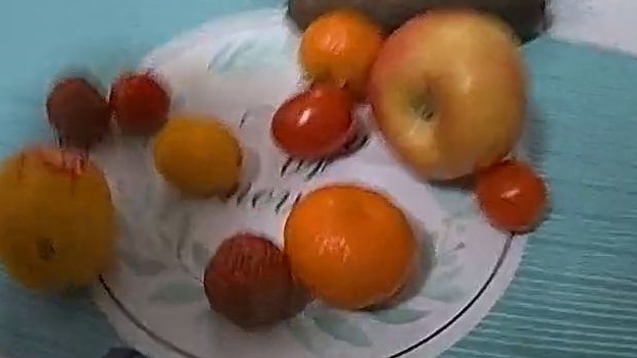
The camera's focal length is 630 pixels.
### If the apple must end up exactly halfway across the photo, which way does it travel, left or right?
left

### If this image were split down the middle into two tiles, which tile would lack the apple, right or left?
left

